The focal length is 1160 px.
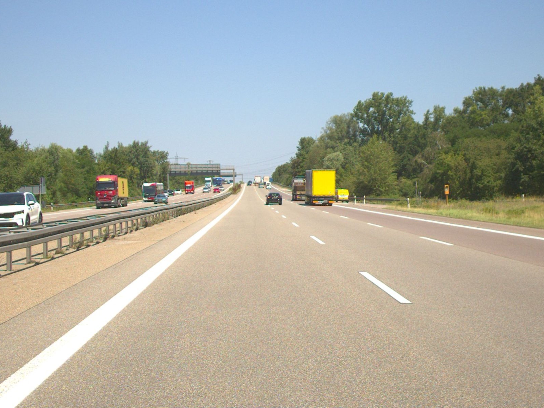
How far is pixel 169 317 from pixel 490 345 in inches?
161

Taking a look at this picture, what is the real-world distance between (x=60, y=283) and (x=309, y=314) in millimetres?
5777

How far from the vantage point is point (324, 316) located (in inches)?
555

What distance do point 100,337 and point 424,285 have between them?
8217 millimetres

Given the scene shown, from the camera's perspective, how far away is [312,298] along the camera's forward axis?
53.9 feet

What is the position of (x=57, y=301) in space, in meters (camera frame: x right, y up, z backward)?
(-2.90, -1.30, -15.74)

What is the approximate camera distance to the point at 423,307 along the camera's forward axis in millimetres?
15345

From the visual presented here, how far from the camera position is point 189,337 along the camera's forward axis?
11987mm

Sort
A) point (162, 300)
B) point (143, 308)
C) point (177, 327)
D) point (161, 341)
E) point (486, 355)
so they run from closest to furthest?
point (486, 355), point (161, 341), point (177, 327), point (143, 308), point (162, 300)

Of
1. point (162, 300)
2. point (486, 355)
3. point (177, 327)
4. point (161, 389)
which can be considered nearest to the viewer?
point (161, 389)

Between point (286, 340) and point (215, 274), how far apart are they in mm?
9282

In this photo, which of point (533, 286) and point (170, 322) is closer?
point (170, 322)

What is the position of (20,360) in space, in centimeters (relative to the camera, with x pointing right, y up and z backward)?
(-222, -137, -1026)

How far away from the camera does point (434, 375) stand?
9734 millimetres

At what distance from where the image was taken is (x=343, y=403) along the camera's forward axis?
27.4 feet

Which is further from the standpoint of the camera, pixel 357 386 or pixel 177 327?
pixel 177 327

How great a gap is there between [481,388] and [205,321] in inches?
198

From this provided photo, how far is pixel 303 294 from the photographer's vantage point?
56.2 ft

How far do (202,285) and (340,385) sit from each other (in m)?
9.46

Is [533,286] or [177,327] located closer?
[177,327]

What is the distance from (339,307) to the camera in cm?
1519

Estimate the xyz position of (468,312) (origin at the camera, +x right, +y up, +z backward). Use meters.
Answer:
(2.48, -1.36, -14.72)

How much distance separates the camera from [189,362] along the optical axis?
1029 centimetres
